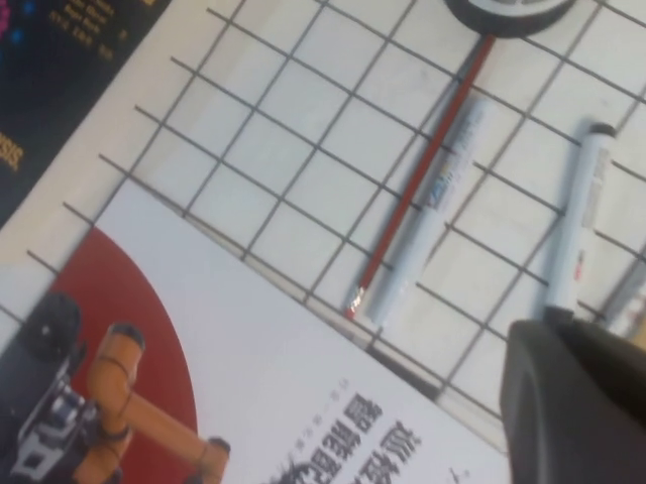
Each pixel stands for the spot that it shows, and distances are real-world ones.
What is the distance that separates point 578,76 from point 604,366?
315mm

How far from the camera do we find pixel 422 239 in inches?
14.03

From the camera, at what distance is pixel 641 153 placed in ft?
1.154

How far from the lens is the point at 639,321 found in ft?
1.062

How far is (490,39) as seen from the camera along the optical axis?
0.370 metres

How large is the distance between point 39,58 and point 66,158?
0.064 metres

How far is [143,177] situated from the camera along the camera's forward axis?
40.2 centimetres

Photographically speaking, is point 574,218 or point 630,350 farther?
point 574,218

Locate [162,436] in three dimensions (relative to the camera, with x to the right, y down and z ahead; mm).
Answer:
(-91, 111, 364)

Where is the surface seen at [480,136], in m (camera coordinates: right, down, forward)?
(0.099, -0.067, 0.366)

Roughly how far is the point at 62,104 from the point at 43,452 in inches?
8.42

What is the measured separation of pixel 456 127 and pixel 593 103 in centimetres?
7.8

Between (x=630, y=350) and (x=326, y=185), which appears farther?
(x=326, y=185)

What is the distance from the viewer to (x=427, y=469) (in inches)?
13.55

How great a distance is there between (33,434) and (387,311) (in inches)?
9.02

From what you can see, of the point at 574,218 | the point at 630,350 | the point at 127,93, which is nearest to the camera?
the point at 630,350

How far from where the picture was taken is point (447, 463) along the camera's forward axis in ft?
1.125

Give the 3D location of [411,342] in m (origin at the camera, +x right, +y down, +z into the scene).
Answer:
(0.057, 0.055, 0.360)

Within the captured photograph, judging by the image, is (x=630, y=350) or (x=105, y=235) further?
(x=105, y=235)

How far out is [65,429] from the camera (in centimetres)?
37.5

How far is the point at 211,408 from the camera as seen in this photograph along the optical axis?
0.369m

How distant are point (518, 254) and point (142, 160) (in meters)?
0.244

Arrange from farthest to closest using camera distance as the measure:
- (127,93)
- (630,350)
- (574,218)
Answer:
(127,93) → (574,218) → (630,350)
